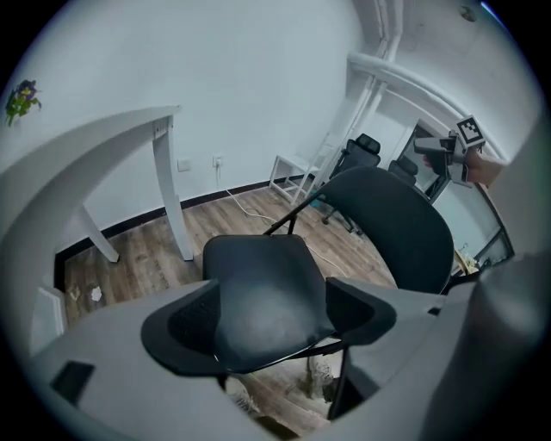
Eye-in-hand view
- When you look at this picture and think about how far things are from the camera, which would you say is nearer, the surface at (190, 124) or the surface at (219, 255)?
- the surface at (219, 255)
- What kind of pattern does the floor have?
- The floor has a brown wood-grain plank pattern.
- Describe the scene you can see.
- A black folding chair stands in the middle of a room with pale walls and a wooden-look floor, with the black jaws of the gripper in front of it. A white table is on the left, and more dark chairs and a small white stand are further back. On the right, a hand holds up a device with a black-and-white marker on it.
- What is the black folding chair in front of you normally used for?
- Sitting on.
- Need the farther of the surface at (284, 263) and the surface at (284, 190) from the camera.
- the surface at (284, 190)
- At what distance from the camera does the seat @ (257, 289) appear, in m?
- 0.324 m
